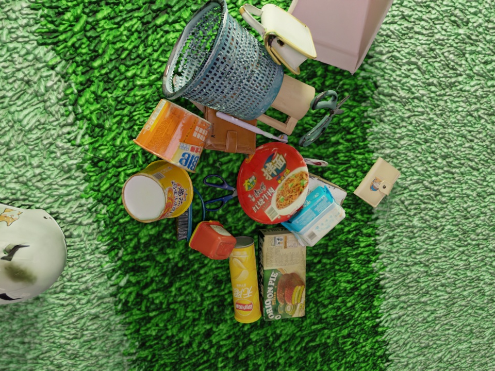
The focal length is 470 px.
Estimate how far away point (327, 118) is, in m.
1.10
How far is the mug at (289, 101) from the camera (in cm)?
109.7
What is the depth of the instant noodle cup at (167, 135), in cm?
100.9
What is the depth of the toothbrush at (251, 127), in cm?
109.0
